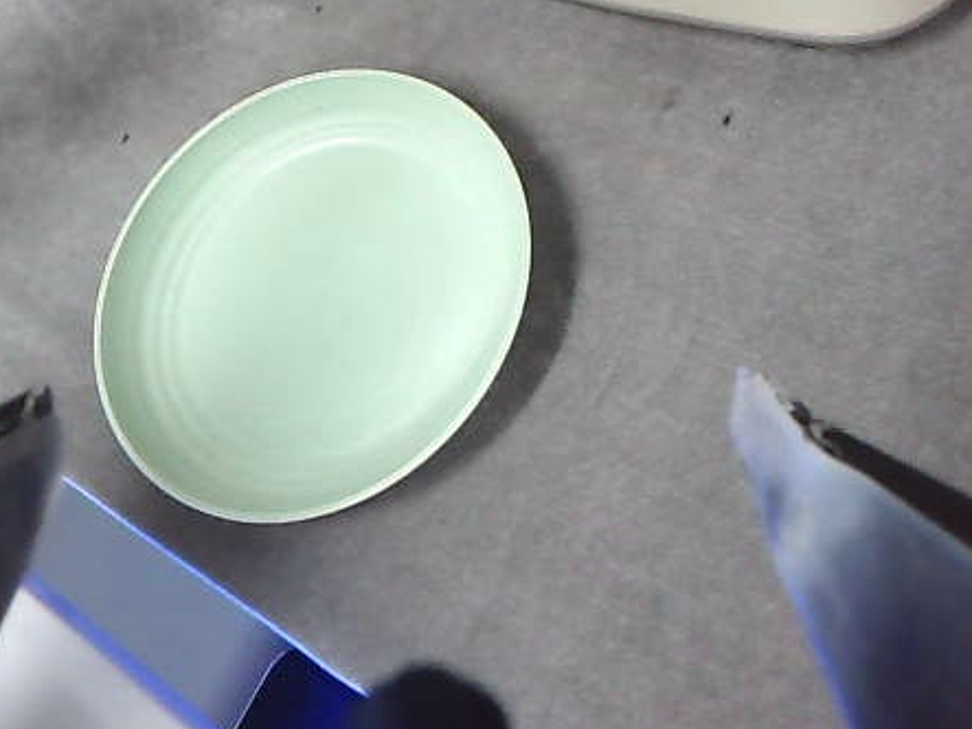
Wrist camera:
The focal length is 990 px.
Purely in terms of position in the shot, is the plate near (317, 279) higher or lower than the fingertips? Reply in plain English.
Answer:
In the shot, the plate near (317, 279) appears higher than the fingertips.
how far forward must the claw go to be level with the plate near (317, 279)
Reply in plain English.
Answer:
The axial distance from the jaws to the plate near (317, 279) is 277mm.
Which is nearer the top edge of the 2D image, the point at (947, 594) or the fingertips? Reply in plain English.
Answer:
The fingertips are nearer the top of the 2D image than the point at (947, 594).
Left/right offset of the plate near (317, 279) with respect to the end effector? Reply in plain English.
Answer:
The side-to-side move that centers the gripper on the plate near (317, 279) is 40mm to the left.
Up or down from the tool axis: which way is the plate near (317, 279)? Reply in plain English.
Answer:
To aim directly at the plate near (317, 279), the end effector must shift, in its own frame, down.
